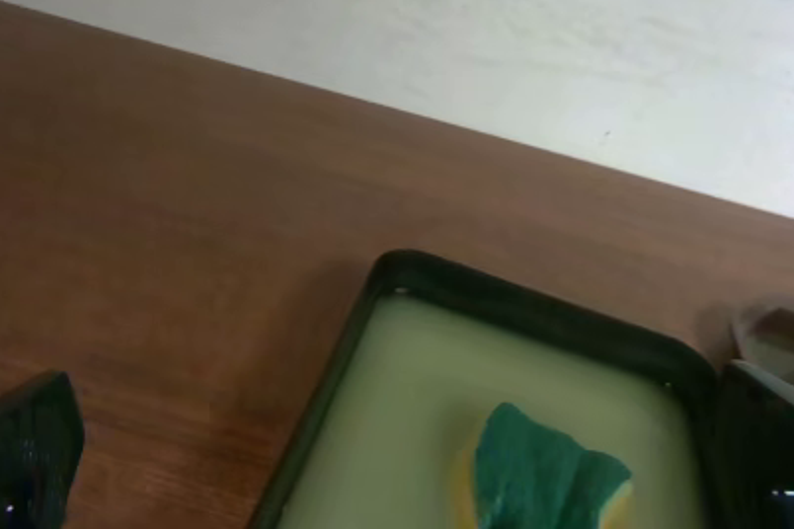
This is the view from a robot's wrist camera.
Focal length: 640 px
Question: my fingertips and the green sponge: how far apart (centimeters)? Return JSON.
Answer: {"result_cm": 19.4}

